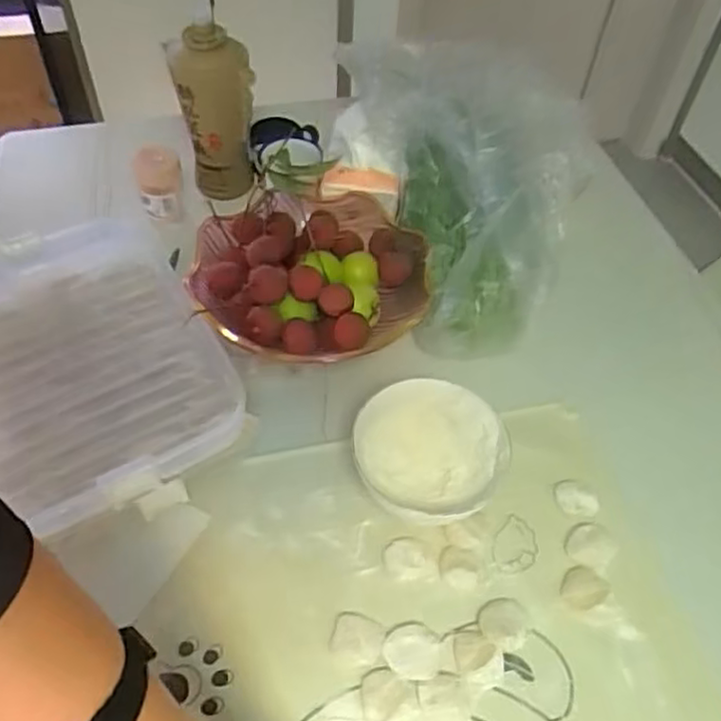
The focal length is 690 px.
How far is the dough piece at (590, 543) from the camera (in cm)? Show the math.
Edge pixels: (563, 546), (617, 546)
Real size ≈ 4.5 cm
Size in pixels = 617 - 563 = 54 px
Depth = focal length × real size / size in pixels = 690 × 4.5 / 54 = 57.5 cm
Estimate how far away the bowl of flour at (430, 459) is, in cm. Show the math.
Edge pixels: (353, 451), (510, 451)
Real size ≈ 13.5 cm
Size in pixels = 510 - 353 = 157 px
Depth = focal length × real size / size in pixels = 690 × 13.5 / 157 = 59.3 cm
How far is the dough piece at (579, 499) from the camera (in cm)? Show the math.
Edge pixels: (554, 499), (598, 499)
Real size ≈ 3.8 cm
Size in pixels = 598 - 554 = 44 px
Depth = focal length × real size / size in pixels = 690 × 3.8 / 44 = 59.6 cm
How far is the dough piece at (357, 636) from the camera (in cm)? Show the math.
Edge pixels: (329, 639), (384, 639)
Real size ≈ 4.1 cm
Size in pixels = 384 - 329 = 55 px
Depth = focal length × real size / size in pixels = 690 × 4.1 / 55 = 51.4 cm
